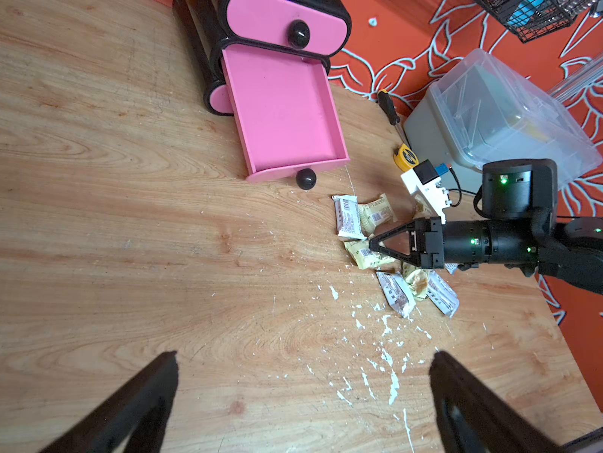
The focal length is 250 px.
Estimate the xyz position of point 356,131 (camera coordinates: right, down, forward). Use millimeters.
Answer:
(122, -198, 559)

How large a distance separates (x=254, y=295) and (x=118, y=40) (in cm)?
40.8

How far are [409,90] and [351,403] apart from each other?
25.87 inches

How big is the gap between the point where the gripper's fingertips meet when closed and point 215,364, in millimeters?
204

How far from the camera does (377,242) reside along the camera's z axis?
38.5 cm

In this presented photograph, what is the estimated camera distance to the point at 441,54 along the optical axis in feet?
1.883

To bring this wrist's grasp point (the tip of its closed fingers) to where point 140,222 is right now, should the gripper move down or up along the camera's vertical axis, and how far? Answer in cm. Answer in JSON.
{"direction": "up", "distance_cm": 5.2}

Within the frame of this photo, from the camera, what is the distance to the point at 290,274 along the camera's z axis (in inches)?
13.41

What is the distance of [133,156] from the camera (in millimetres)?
310

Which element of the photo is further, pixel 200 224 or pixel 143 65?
pixel 143 65

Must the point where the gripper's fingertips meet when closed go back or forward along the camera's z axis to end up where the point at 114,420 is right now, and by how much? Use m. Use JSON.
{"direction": "back", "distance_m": 0.030}

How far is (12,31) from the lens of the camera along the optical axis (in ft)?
1.004

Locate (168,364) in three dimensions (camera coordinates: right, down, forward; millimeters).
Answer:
(-47, 46, 91)

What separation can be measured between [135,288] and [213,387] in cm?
12.1

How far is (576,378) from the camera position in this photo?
0.533 metres

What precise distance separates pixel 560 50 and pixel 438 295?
646 millimetres

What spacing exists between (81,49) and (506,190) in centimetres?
57.1

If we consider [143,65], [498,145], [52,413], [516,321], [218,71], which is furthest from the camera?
[516,321]

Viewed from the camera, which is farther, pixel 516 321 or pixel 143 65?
pixel 516 321

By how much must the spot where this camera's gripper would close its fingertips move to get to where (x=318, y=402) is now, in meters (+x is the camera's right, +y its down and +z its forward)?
(0.019, 0.138, 0.194)

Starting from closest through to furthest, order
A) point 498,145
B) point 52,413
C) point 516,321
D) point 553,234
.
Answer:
point 52,413 < point 553,234 < point 498,145 < point 516,321

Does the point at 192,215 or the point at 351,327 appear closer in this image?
the point at 192,215

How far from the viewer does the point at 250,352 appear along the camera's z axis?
0.919 ft

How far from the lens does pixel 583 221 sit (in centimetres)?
26.5

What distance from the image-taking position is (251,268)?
0.320 meters

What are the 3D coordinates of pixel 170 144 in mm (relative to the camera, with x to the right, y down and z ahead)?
(-178, -104, 340)

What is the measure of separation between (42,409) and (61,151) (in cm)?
23.3
